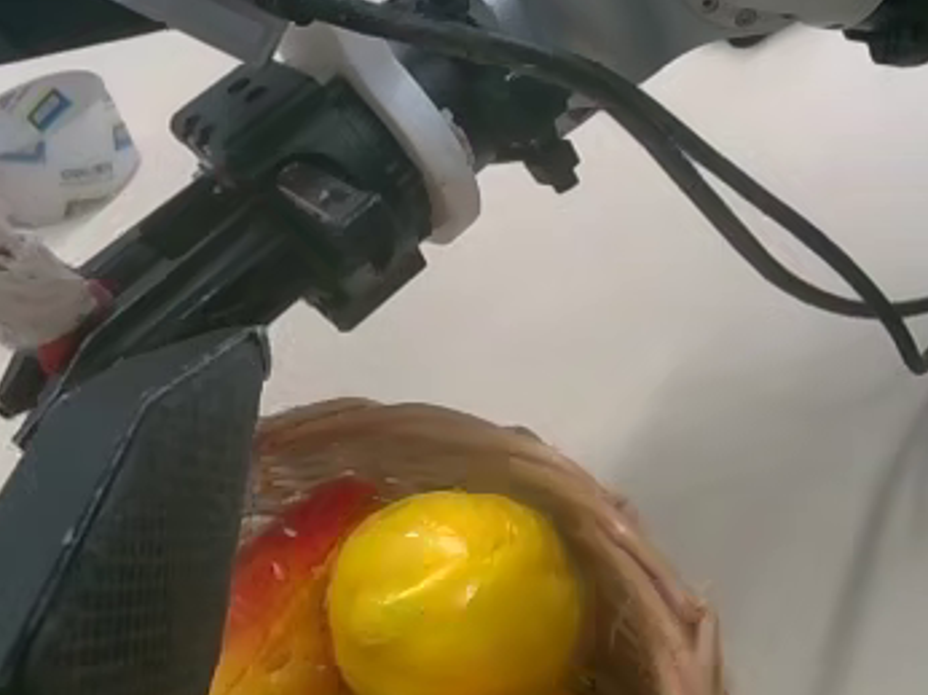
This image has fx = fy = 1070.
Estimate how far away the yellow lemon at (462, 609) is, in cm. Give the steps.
Real span ≈ 6.2 cm
Opposite edges: (328, 609), (580, 609)
Apparent span = 580 - 328 = 252 px
Depth = focal length × real span / apparent span = 1070 × 6.2 / 252 = 26.3 cm
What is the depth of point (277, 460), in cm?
31.0
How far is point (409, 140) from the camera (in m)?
0.255
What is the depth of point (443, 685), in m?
0.250
